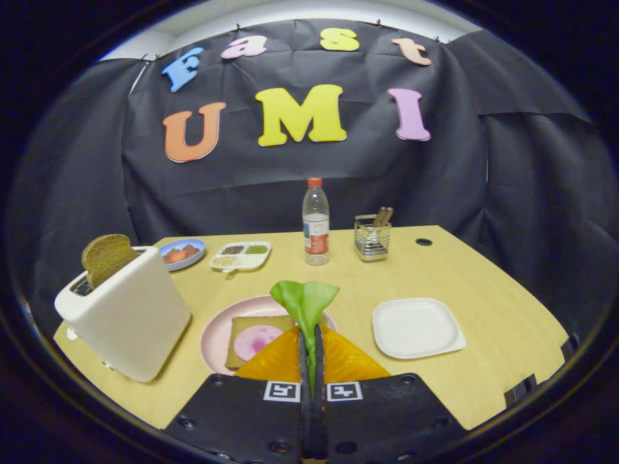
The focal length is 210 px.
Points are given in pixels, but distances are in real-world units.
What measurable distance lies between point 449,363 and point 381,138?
2.854 feet

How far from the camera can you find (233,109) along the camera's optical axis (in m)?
0.69

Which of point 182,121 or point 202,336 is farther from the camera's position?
point 182,121

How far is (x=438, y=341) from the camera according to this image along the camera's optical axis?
0.752ft

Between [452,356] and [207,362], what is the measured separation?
0.34m

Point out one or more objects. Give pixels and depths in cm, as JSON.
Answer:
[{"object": "bread slice", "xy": [240, 325], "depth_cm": 28.3}, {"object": "pink plate", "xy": [216, 334], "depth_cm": 26.4}]

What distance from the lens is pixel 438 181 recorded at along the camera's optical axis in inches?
30.93

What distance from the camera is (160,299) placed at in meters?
0.23

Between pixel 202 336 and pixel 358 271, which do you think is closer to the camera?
pixel 202 336

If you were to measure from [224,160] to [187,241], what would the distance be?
40.5 cm

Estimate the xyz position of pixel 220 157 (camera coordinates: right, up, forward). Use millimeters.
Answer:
(-374, 356, 757)

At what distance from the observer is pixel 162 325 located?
21.6 cm

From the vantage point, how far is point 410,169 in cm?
78.5

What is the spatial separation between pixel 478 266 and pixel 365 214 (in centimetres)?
53.3

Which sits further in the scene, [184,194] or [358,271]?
[184,194]

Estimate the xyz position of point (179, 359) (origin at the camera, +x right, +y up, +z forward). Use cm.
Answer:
(-20.3, -22.0, 20.5)

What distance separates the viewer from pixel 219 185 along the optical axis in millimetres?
793

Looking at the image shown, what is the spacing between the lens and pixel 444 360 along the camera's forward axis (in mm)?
190
